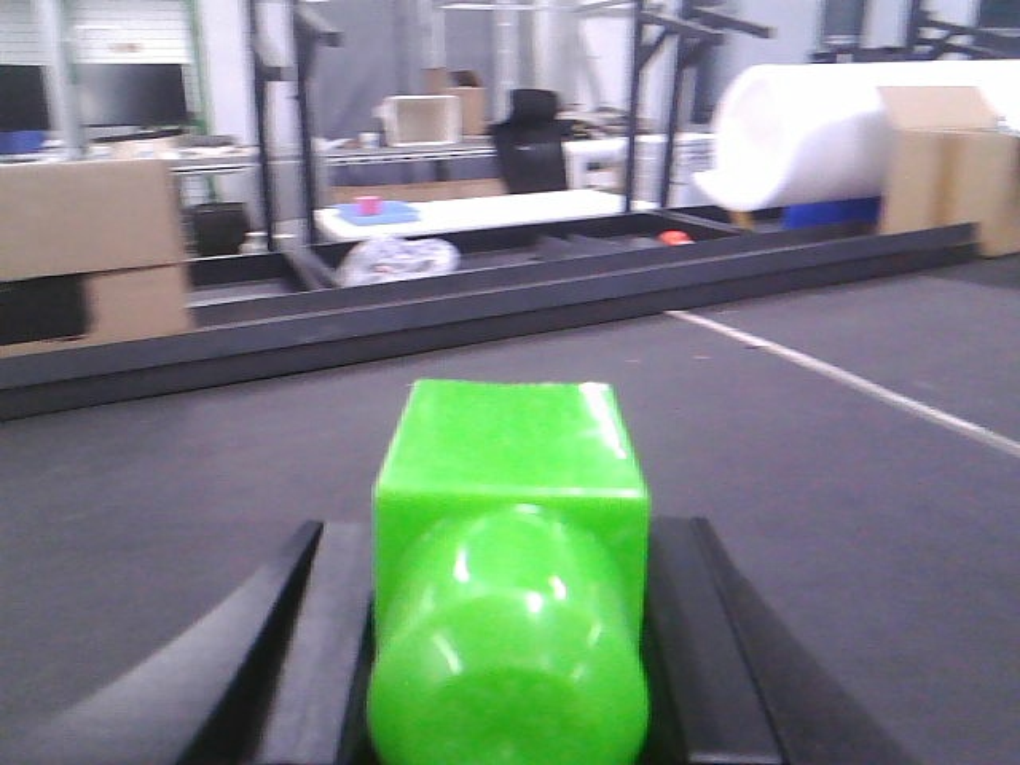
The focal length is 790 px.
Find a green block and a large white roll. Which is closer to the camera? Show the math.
Green block: at (512, 494), depth ≈ 10.2 cm
Large white roll: at (802, 131), depth ≈ 182.6 cm
Depths: 10.2 < 182.6
Closer: green block
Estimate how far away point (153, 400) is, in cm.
98.8
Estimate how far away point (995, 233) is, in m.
1.661
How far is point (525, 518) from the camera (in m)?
0.100
